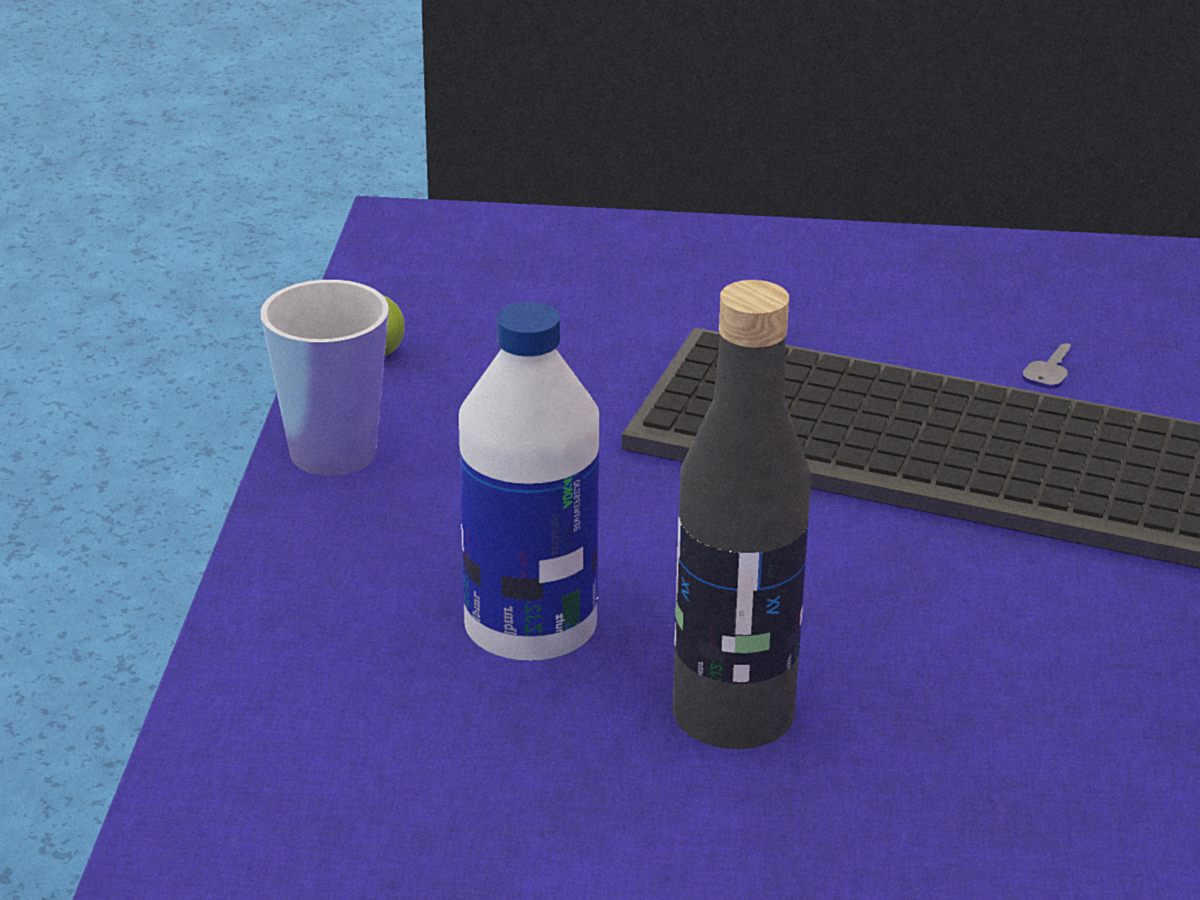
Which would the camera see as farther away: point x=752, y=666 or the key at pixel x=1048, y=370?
the key at pixel x=1048, y=370
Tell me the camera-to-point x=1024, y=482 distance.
approx. 4.3 ft
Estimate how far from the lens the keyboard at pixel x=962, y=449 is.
approx. 4.4 ft
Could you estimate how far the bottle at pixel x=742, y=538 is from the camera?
approx. 3.5 ft
